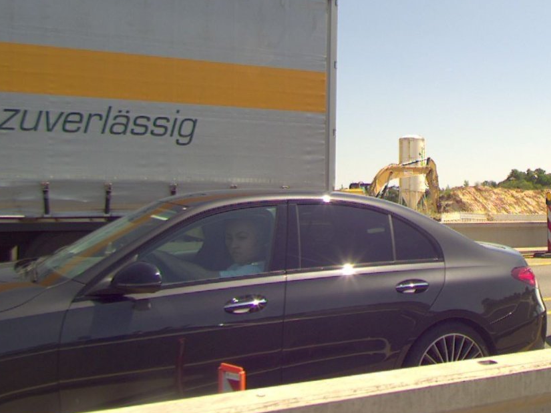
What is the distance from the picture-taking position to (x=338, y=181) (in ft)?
28.3

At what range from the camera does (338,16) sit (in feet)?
28.0

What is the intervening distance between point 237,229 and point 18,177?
14.5ft

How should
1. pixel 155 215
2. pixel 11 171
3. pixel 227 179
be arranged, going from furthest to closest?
pixel 227 179, pixel 11 171, pixel 155 215

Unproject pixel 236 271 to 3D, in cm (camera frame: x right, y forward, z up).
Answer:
(-21, 389, -36)

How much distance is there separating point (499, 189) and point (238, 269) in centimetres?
7382

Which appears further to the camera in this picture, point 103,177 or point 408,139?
point 408,139

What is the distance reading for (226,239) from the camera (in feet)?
13.2

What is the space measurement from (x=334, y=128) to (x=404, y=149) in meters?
54.3

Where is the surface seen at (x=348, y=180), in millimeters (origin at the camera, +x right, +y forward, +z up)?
(969, 8650, 333)

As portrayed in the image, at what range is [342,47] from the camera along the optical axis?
851 centimetres

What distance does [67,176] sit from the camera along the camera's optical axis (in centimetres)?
772

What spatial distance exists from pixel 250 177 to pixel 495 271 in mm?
4609

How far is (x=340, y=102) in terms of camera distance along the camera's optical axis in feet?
28.2

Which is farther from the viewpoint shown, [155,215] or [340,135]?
[340,135]

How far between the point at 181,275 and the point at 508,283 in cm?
213

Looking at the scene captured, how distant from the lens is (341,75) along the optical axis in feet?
28.2

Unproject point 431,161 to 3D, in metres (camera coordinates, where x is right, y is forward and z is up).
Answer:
(12.23, 50.24, 3.41)

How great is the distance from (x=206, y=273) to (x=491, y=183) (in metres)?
74.5

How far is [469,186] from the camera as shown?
7156 centimetres

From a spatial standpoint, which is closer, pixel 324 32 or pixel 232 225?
pixel 232 225

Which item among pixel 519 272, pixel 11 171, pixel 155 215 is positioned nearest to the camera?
pixel 155 215

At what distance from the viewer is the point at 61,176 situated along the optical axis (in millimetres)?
7702
